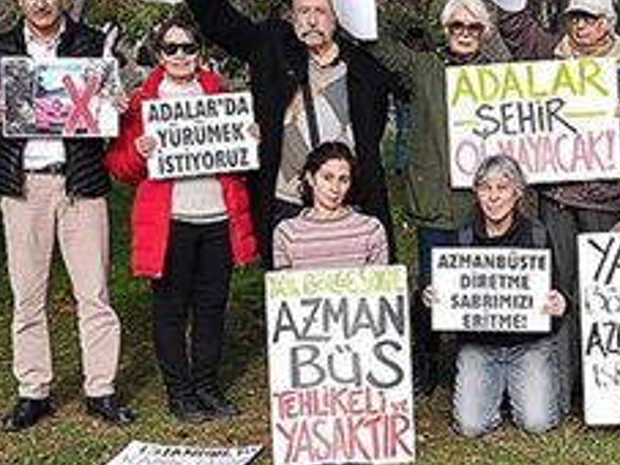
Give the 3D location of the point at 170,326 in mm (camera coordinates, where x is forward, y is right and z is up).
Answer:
(6398, -608, -418)

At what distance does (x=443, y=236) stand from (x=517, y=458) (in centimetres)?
119

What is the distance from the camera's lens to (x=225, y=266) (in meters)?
6.38

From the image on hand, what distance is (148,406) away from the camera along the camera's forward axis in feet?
22.6

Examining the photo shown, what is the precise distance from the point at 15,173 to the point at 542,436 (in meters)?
2.51

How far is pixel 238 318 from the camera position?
903 centimetres

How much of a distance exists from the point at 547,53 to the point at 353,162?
1097mm

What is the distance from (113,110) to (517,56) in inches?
72.8

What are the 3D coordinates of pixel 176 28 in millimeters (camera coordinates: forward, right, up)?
(6278, -576, 892)

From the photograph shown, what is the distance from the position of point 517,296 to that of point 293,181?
1.14 meters

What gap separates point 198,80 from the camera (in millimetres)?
6302

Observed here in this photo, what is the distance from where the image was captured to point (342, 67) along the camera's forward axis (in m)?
6.25

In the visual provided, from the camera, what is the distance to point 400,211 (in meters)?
13.7

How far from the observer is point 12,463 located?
6.04 meters

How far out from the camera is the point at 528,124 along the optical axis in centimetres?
617

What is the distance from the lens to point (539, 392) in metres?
5.92

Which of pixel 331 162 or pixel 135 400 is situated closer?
pixel 331 162

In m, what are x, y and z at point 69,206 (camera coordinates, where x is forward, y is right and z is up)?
(6.30, -1.03, 0.11)

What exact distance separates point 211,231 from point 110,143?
1.90 ft
